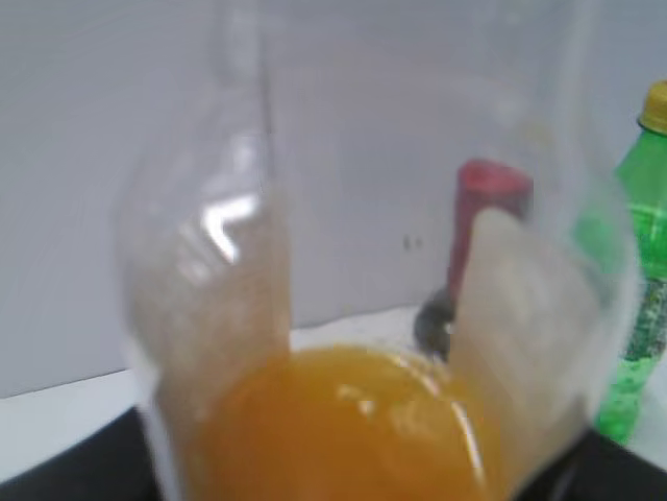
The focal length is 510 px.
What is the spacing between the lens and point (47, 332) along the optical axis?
0.340 m

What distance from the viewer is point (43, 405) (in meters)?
0.326

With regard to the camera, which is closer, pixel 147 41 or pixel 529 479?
pixel 529 479

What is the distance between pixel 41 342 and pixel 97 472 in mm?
322

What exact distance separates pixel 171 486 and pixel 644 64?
0.467 meters

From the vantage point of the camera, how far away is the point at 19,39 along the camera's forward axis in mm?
247

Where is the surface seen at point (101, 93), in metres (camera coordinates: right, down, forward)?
(-0.128, -0.078, 0.281)

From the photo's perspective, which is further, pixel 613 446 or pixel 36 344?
pixel 36 344

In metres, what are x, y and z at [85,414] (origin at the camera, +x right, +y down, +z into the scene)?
(-0.155, 0.111, 0.320)

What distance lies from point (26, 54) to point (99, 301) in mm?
162

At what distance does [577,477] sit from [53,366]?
36.5cm

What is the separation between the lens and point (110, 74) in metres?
0.277

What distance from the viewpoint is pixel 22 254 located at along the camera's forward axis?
30.8 centimetres

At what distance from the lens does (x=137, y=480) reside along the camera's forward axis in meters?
0.065

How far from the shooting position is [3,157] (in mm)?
274

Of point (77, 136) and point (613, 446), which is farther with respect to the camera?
point (77, 136)

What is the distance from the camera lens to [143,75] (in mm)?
285

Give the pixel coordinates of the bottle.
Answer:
(344, 416)
